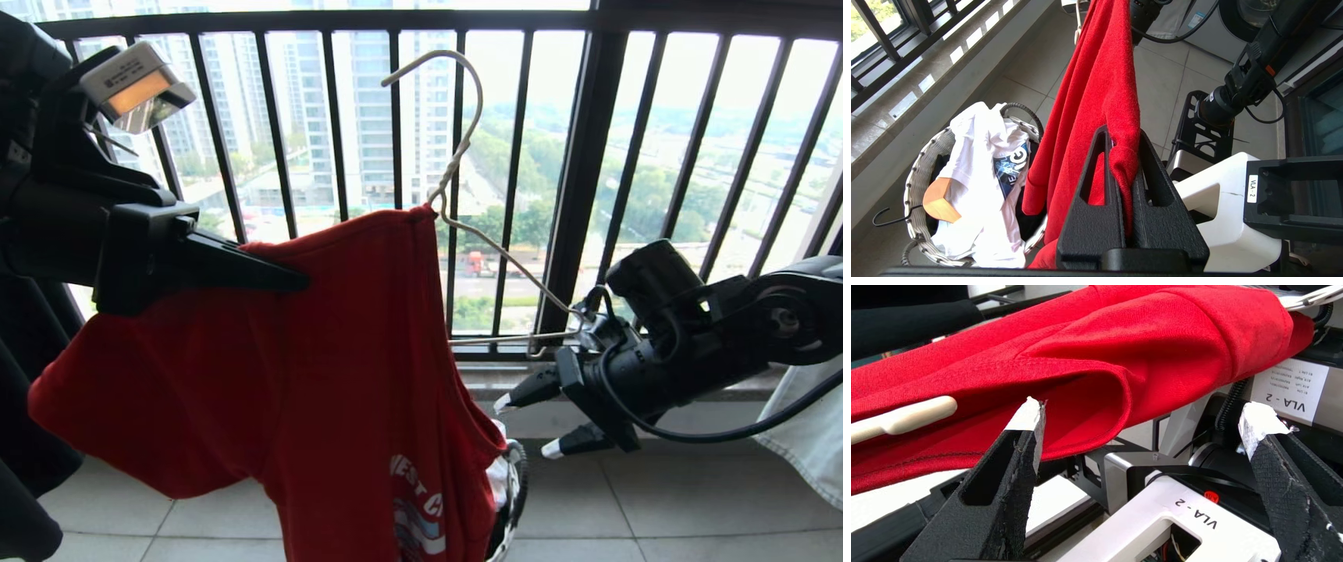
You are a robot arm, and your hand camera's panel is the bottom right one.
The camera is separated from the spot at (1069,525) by 1.335 m.
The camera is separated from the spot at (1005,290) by 1.429 m.
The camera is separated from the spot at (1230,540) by 0.345 m.
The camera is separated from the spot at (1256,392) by 0.500 m.
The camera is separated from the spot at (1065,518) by 1.332 m.
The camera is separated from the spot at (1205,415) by 0.612 m.
